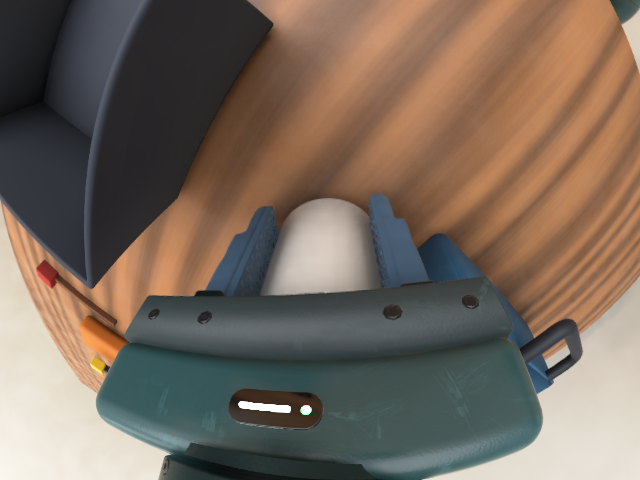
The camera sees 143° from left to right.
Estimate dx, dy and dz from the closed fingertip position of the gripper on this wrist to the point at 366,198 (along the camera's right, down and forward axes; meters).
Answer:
(0.029, -0.011, 0.009)

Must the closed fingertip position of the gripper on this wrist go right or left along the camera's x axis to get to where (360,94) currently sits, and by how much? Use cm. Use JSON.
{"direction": "right", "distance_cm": 2.1}

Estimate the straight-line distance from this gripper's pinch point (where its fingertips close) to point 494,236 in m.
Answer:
0.138

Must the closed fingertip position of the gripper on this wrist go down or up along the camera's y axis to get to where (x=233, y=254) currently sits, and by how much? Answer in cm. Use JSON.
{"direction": "down", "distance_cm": 2.2}

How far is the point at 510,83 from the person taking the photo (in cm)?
10.6

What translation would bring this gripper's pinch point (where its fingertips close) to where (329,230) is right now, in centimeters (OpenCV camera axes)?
(0.4, 1.1, -2.5)

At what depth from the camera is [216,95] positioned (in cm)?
10.7

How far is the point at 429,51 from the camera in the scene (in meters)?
0.105

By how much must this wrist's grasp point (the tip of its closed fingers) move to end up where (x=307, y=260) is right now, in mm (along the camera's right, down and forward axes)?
(-6, 24, -43)

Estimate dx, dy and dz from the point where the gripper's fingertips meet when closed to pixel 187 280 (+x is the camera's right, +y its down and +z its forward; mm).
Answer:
(-125, 53, 63)

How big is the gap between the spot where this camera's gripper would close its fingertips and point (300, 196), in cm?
2.1

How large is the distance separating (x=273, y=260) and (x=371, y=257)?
0.049 meters

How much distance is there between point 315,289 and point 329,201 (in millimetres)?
73

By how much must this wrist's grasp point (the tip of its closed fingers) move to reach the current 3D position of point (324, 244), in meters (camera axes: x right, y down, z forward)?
(0.001, 0.017, -0.035)

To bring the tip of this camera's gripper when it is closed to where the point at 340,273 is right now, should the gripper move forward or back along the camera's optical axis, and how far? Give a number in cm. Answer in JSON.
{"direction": "back", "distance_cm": 5.1}

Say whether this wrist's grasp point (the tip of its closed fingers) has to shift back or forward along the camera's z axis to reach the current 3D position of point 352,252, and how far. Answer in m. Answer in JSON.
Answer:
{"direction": "back", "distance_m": 0.037}

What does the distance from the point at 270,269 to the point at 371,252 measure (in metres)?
0.050

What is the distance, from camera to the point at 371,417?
3.8 cm

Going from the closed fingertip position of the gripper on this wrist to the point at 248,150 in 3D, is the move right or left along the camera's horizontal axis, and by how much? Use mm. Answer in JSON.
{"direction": "left", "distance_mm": 45}

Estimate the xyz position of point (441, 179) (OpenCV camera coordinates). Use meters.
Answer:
(0.078, -0.039, 0.149)
